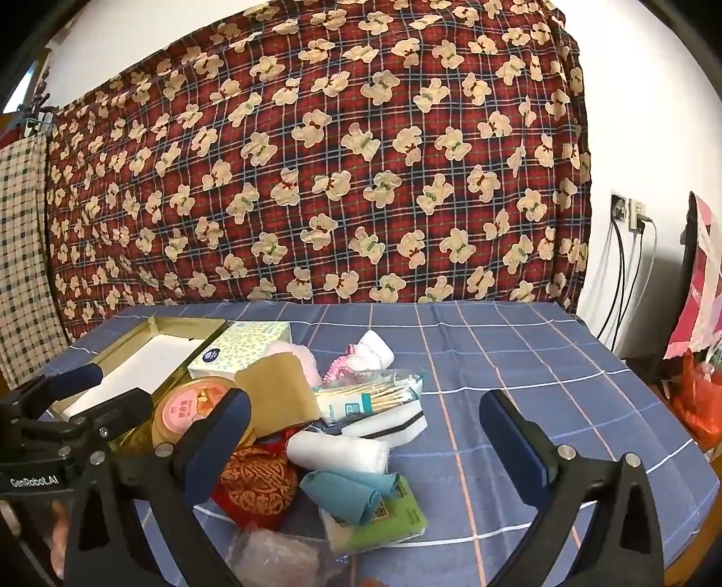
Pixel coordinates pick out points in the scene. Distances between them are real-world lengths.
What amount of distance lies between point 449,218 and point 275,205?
344 mm

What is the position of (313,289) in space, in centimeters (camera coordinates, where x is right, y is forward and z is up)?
(-10.8, 58.6, 4.5)

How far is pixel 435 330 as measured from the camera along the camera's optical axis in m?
0.464

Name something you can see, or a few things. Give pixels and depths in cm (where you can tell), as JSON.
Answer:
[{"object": "red embroidered pouch", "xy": [253, 492], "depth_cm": 15.7}, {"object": "green-and-white packet", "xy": [388, 524], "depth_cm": 14.4}, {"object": "clear plastic bag", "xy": [275, 558]}, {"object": "blue checked tablecloth", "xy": [519, 361], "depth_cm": 35.8}, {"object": "light-blue rolled cloth", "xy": [348, 490], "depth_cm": 15.0}, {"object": "white gauze roll", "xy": [339, 449], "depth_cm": 18.6}]

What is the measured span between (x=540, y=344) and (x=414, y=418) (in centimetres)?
31.8

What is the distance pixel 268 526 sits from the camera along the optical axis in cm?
14.6

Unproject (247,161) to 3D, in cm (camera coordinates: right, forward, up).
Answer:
(-22.9, 45.1, 29.2)

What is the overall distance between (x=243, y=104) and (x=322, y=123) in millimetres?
186

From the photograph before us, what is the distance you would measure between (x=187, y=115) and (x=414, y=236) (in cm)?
59.6

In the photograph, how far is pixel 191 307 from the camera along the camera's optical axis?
0.576m

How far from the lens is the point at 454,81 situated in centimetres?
39.1

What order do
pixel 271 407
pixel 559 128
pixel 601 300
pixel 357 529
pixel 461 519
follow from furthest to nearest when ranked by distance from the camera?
pixel 601 300, pixel 559 128, pixel 271 407, pixel 461 519, pixel 357 529

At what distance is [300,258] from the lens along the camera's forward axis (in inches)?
21.61

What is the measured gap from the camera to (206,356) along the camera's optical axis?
29.2 cm

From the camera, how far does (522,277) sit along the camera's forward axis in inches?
21.65

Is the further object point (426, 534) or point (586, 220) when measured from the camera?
point (586, 220)

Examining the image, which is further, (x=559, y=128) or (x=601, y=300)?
(x=601, y=300)

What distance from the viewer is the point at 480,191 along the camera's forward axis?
1.588 ft
